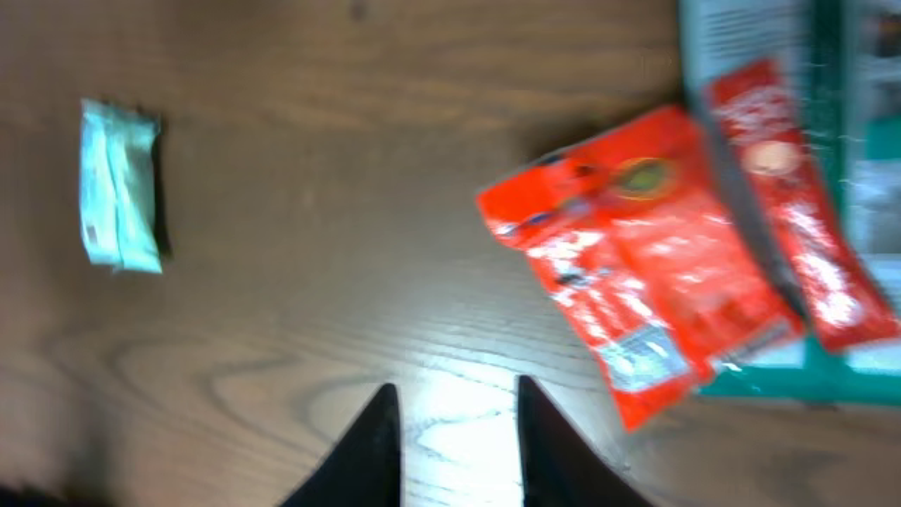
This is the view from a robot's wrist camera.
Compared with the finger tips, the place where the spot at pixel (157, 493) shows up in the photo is lower.
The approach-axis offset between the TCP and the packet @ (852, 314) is 4.9 in.
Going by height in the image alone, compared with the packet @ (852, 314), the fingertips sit lower.
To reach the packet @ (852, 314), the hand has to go right.
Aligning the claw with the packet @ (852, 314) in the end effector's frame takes 8.0 in to the right and 2.1 in down.
